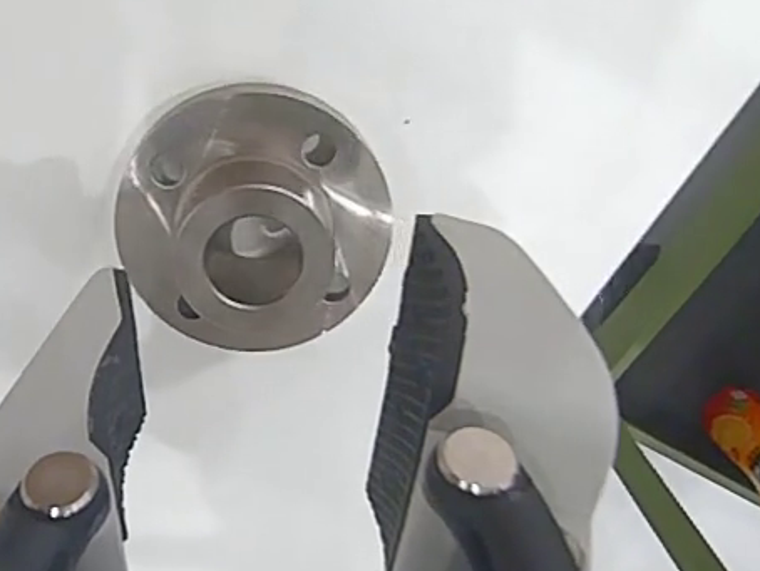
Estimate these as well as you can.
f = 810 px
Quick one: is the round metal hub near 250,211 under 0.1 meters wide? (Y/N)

Y

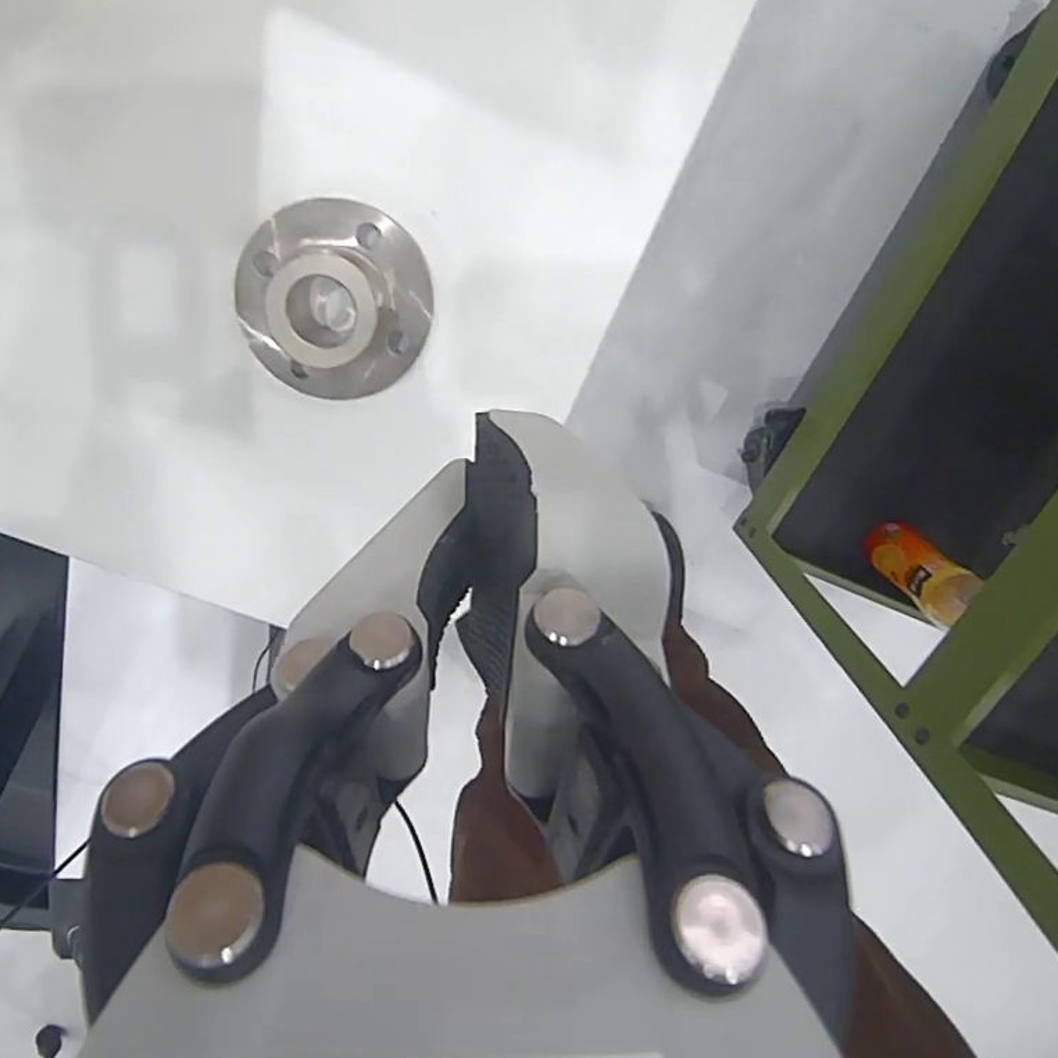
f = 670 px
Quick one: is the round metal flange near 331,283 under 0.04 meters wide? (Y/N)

N

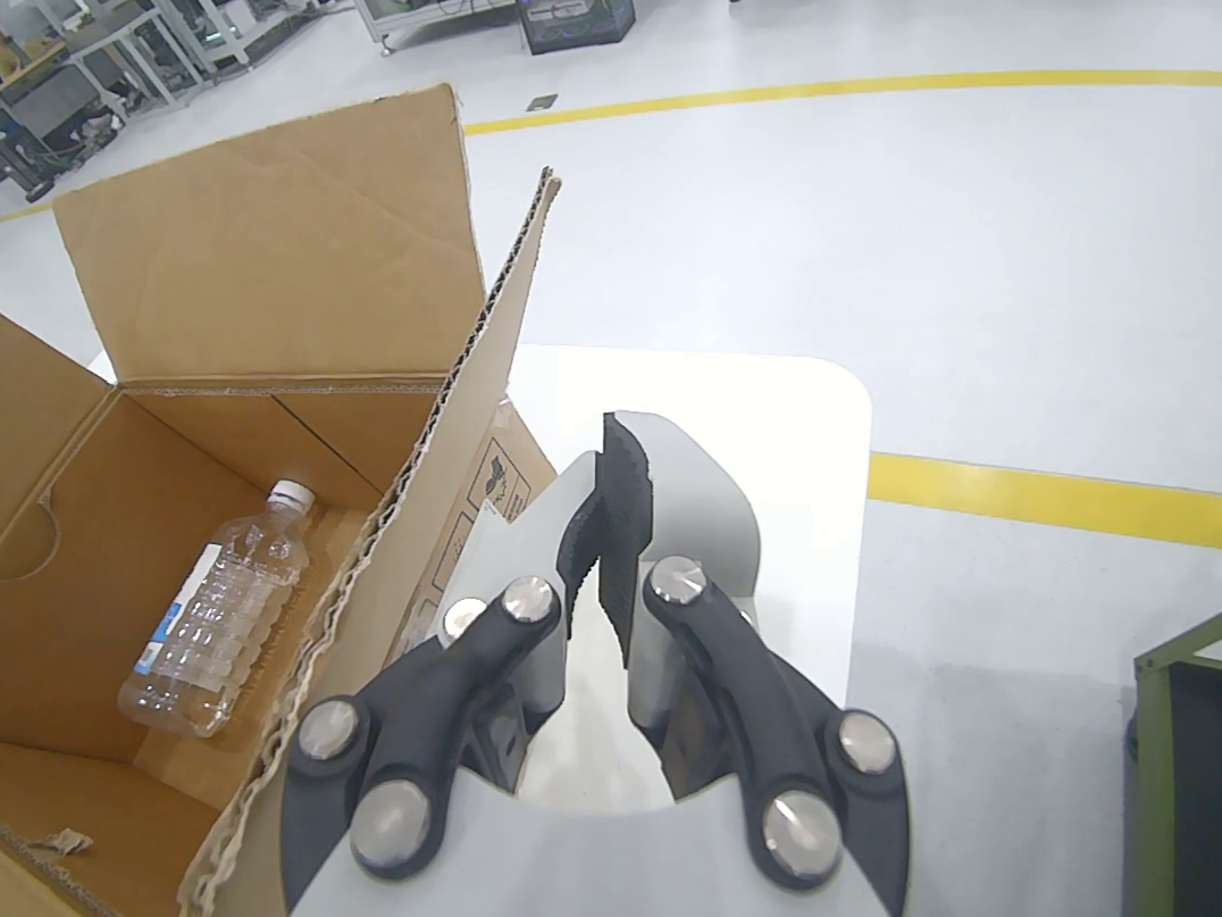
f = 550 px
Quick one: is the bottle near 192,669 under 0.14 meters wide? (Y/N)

Y

